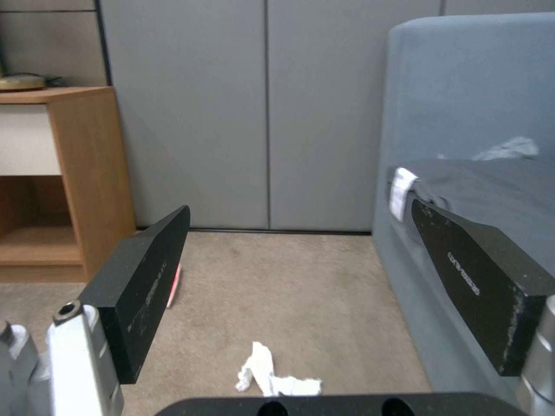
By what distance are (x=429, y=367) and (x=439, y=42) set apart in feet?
2.034

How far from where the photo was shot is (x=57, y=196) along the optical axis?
3.564 ft

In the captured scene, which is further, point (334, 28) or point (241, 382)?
point (334, 28)

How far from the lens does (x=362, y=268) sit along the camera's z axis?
922mm

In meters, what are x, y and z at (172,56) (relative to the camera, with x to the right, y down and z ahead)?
(-0.356, -0.383, 0.936)

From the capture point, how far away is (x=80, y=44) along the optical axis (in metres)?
0.945

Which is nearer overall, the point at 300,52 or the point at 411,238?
the point at 411,238

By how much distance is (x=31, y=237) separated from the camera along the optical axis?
0.953 metres

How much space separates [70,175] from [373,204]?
980 mm

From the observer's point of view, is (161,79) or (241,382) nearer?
(241,382)

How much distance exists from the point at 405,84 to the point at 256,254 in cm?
61.2

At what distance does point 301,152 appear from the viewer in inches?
39.62

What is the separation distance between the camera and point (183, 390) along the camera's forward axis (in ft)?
1.917

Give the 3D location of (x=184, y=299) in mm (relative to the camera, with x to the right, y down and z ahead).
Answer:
(-270, 197, 805)

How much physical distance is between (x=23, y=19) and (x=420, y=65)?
1264mm

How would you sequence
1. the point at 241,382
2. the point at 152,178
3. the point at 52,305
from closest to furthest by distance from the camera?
the point at 241,382 → the point at 52,305 → the point at 152,178

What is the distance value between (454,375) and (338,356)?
0.778 feet

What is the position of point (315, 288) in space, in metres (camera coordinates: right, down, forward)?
(0.111, 0.181, 0.851)

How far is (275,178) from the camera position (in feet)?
3.433

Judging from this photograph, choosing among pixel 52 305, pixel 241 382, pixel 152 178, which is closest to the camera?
pixel 241 382

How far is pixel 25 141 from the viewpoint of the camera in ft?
2.422

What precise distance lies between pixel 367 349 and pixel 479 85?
0.624m

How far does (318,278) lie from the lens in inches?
34.84
